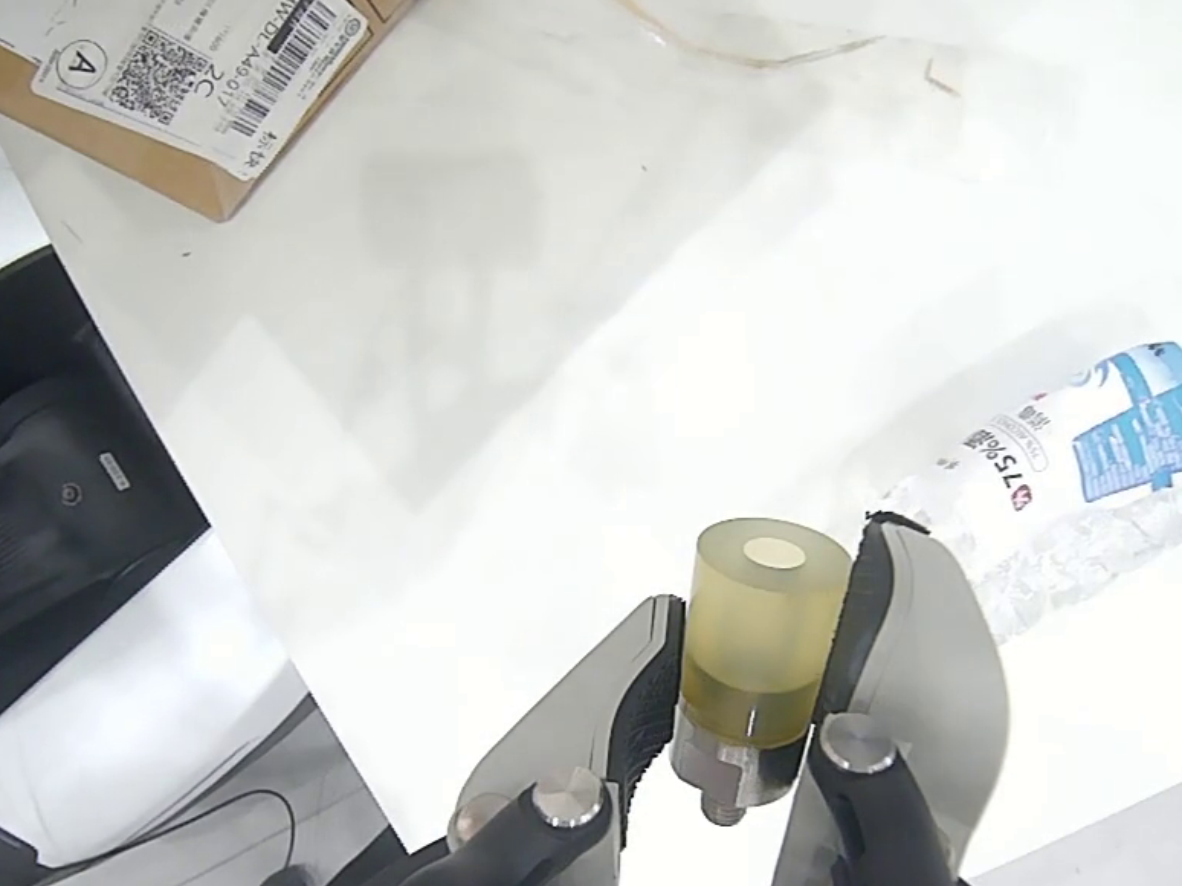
For a robot that picked up the metal stud, which way would it carry it to reach the blue label, left or right in the frame?
=> Right.
The blue label is fixed in place. Closer to the camera or farther from it: which way does the metal stud have to go to reach it?
=> Farther.
Answer up or down. In the frame, which way is the blue label from the metal stud?
=> Up.
Does the metal stud have a width below 0.4in? Return a boolean.
=> False
